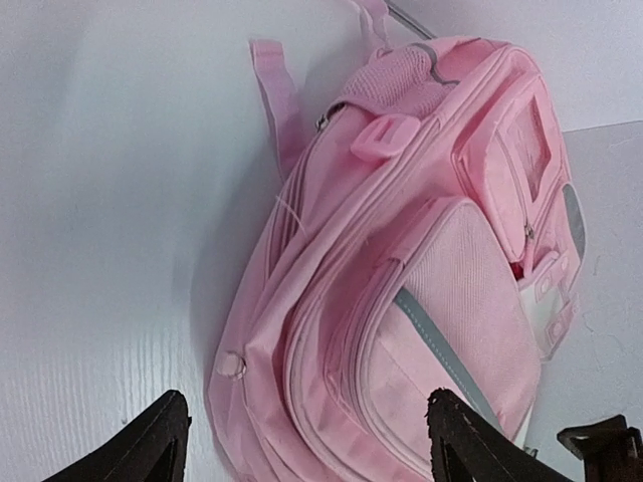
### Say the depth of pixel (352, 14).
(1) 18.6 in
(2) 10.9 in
(2)

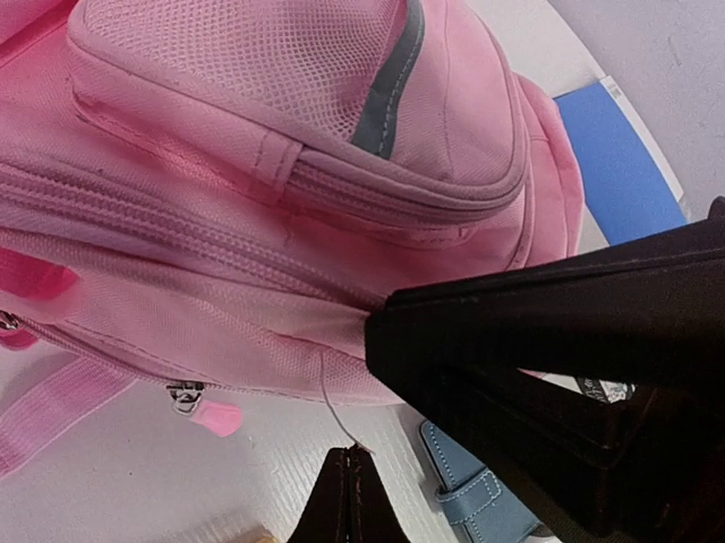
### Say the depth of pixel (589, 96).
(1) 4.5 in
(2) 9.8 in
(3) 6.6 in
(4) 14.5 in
(4)

